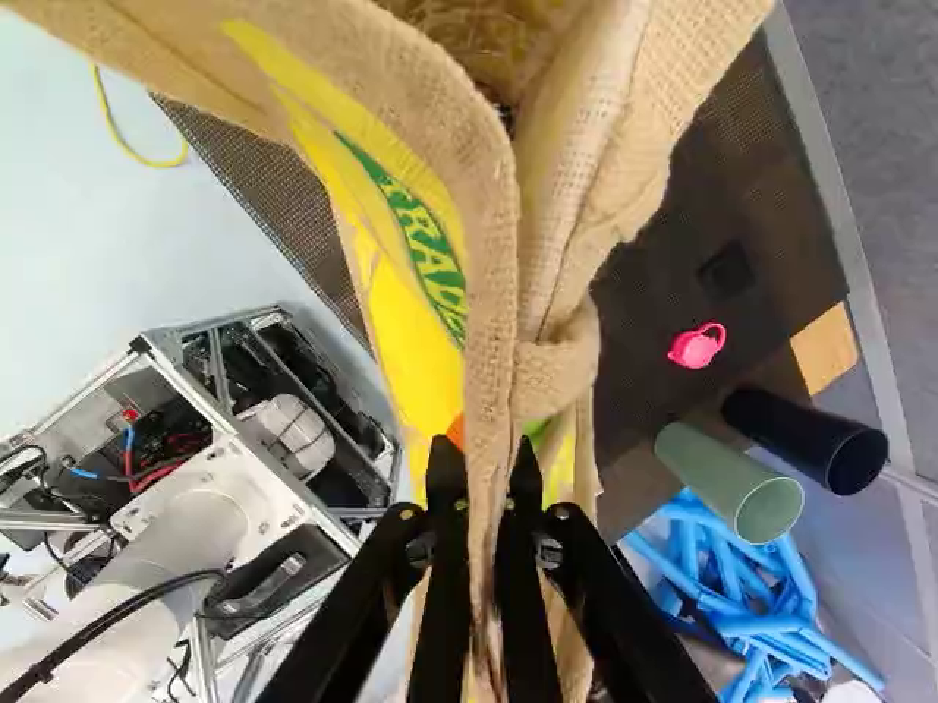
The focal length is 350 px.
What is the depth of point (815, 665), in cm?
135.5
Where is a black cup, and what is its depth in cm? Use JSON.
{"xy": [821, 440], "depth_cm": 41.2}
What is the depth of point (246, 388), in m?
0.70
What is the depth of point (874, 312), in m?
0.53
